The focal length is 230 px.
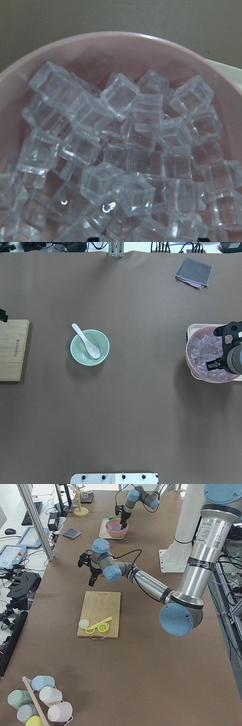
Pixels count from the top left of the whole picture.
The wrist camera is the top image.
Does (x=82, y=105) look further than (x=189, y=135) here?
No

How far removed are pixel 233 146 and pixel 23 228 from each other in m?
0.169

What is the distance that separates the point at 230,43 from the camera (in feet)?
0.988

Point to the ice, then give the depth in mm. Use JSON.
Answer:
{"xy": [119, 95], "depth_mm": 161}

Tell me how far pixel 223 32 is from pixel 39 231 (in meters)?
0.307

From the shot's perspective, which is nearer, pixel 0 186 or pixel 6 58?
pixel 0 186

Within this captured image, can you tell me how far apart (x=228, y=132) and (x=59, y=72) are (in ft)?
0.442

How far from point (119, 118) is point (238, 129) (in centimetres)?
9.2

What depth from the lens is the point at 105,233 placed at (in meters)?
0.168

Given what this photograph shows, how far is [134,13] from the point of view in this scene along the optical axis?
28.5 cm

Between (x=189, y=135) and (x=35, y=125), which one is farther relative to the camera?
(x=189, y=135)

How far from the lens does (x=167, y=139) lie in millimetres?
177

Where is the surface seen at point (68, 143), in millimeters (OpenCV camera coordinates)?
(-36, 15, 161)

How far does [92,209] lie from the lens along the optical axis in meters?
0.168

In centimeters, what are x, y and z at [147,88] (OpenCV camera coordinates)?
(2.0, -2.5, 17.7)

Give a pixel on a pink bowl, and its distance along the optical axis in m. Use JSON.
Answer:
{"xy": [1, 111], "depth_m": 0.143}

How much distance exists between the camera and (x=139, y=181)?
171 millimetres

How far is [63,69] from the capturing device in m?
0.154

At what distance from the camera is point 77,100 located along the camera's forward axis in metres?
0.152
